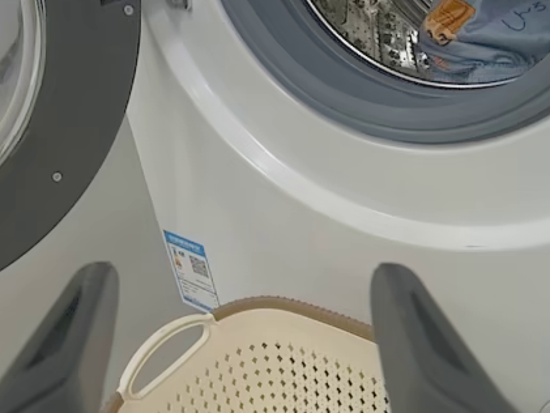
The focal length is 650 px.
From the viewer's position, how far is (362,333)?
525 mm

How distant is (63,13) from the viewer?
17.82 inches

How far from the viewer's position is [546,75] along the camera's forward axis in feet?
1.23

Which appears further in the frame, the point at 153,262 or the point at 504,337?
the point at 153,262

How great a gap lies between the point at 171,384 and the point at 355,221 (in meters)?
0.21

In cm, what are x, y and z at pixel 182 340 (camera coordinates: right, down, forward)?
(-8.2, 11.7, 56.1)

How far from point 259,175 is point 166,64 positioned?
129 millimetres

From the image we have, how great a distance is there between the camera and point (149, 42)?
1.815 feet

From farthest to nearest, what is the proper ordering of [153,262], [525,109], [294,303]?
[153,262] > [294,303] > [525,109]

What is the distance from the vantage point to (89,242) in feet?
3.02

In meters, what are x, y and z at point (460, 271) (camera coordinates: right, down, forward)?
(0.130, 0.045, 0.468)

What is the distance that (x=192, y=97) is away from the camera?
54.8cm

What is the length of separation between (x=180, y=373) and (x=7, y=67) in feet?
0.94

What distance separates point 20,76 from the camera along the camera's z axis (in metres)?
0.45

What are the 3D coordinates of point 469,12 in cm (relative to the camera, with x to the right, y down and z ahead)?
(14.9, -14.9, 49.8)

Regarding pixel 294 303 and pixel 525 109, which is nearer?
pixel 525 109

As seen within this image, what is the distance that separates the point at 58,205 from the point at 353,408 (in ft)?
1.00

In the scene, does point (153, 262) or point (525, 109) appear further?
point (153, 262)

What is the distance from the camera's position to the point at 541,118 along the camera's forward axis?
15.57 inches

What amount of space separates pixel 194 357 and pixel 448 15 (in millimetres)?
353

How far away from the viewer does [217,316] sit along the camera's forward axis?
0.57m

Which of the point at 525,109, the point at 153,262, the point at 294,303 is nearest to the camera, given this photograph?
the point at 525,109

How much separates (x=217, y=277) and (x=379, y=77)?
0.968 ft
